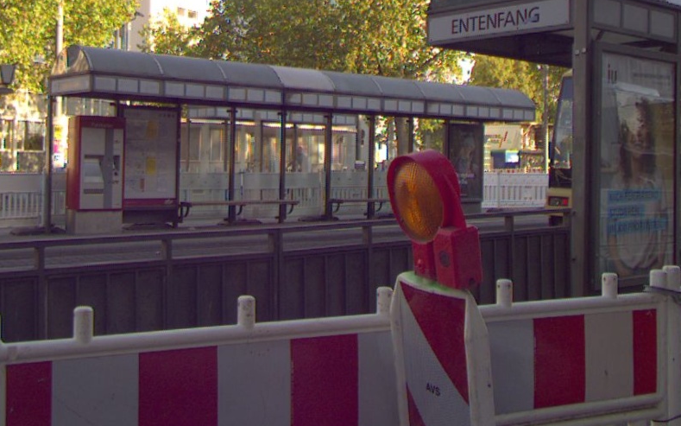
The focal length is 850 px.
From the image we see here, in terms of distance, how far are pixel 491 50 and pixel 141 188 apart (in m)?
8.74

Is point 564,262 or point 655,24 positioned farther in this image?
point 655,24

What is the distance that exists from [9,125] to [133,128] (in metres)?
39.9

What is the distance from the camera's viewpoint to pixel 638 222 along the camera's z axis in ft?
24.5

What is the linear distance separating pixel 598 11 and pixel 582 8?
0.92 feet

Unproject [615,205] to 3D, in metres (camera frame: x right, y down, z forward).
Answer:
(2.19, -0.08, 7.19)

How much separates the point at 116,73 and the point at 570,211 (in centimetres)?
865

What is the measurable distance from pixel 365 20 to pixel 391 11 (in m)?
2.01

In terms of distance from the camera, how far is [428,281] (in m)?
5.75

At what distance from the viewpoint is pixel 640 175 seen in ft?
24.4

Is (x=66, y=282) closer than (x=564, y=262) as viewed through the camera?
No

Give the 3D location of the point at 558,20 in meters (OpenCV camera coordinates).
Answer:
(1.69, -1.46, 6.83)

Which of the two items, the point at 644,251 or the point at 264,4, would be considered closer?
the point at 644,251

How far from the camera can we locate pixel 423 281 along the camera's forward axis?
5.75m

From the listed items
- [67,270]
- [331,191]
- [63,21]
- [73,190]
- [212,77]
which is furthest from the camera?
[63,21]

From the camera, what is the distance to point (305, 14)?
51.6 m

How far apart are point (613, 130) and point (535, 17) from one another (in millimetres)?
1065

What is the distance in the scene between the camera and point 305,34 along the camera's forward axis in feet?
162

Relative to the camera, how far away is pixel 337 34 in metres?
42.7

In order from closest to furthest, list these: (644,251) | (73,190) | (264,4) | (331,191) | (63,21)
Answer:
(644,251) < (73,190) < (331,191) < (63,21) < (264,4)

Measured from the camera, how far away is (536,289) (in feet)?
21.5

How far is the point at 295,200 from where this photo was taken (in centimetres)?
1862

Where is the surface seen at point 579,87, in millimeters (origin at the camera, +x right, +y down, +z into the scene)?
(1836, -943, 6809)
